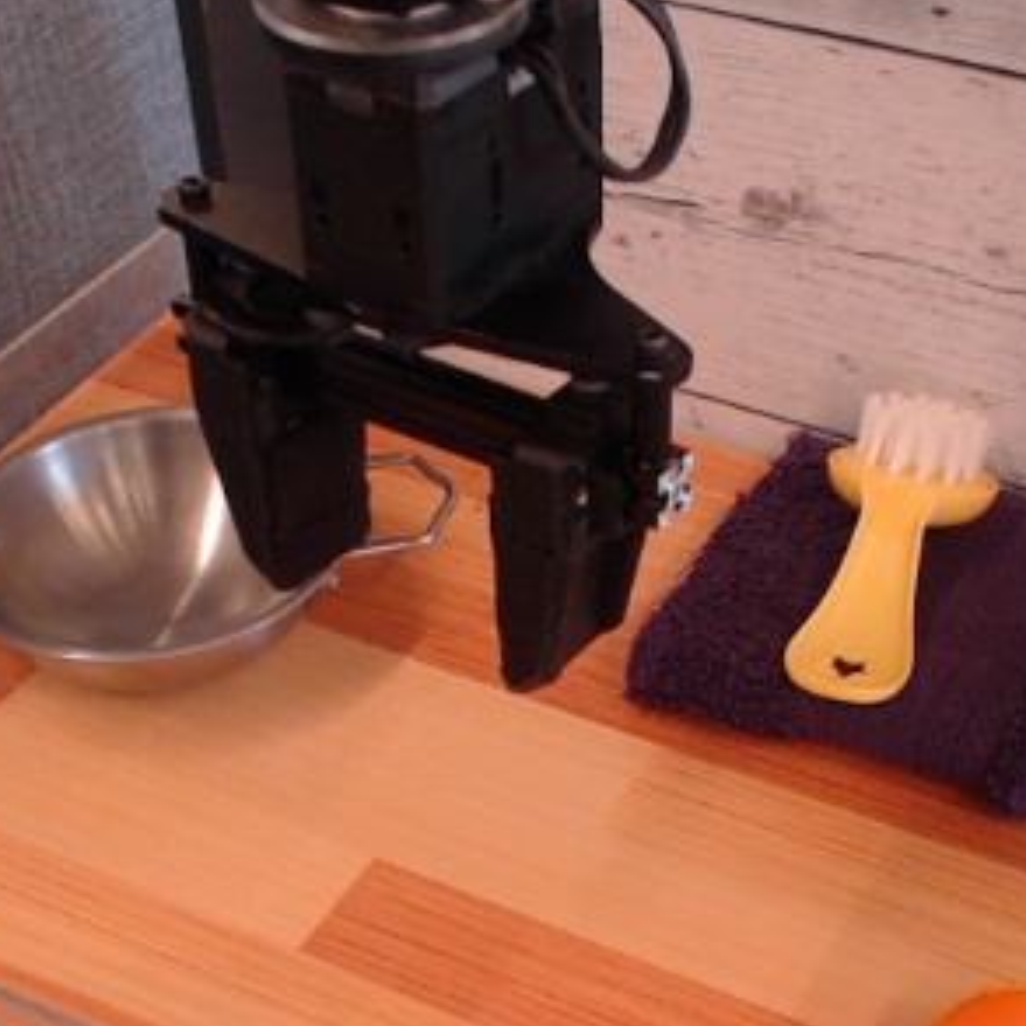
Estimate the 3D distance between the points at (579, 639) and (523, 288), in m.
0.062
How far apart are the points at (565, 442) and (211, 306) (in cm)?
7.3
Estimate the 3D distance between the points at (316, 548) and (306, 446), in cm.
2.1
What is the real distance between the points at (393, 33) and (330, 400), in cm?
7.7
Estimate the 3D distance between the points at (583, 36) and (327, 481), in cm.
9.4
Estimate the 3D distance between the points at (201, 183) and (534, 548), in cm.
8.9
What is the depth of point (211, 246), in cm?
35.9
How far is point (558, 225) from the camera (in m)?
0.342
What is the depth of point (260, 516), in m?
0.372
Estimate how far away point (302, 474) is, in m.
0.375
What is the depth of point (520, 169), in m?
0.327
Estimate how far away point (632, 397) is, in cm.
33.1
